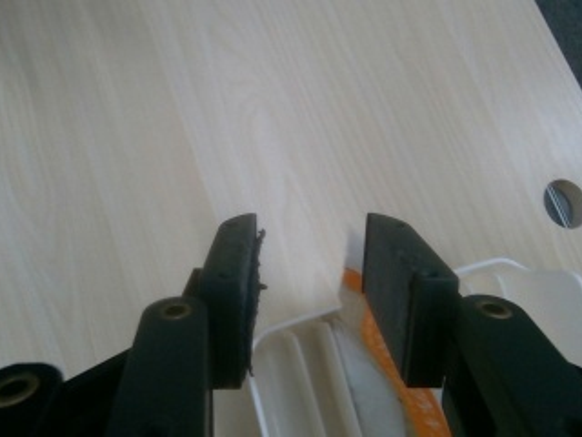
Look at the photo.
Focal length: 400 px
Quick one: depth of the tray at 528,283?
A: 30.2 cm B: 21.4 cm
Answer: A: 30.2 cm
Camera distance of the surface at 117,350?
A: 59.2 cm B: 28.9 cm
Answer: B: 28.9 cm
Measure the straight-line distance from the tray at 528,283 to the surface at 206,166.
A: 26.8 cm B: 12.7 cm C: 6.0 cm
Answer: A: 26.8 cm
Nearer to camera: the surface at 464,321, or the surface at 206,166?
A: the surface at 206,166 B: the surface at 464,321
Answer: B: the surface at 464,321
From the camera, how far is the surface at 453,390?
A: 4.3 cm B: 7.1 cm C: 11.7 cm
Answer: B: 7.1 cm
